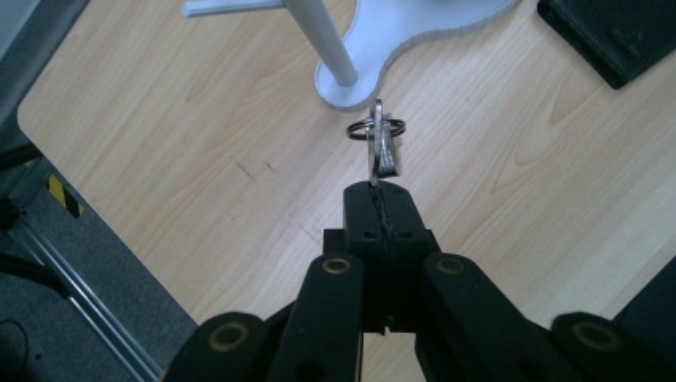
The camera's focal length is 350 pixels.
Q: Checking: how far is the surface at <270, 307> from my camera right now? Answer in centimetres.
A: Approximately 32 cm.
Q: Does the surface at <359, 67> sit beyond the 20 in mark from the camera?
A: No.
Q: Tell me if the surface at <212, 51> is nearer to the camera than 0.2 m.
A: No.
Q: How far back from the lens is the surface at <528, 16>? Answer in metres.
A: Approximately 0.28 m.
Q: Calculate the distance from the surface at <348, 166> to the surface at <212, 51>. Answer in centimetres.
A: Approximately 19 cm.
